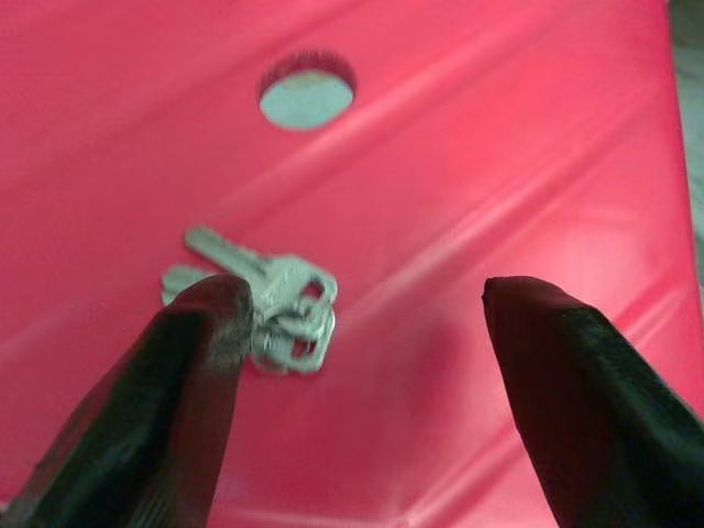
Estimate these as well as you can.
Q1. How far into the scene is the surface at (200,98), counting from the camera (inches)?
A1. 5.5

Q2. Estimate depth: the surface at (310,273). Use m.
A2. 0.115

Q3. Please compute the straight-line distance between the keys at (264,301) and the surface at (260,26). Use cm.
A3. 9.8

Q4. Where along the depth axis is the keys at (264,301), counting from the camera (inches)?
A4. 4.3

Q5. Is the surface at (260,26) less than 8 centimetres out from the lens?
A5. No

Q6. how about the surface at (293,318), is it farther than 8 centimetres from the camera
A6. Yes

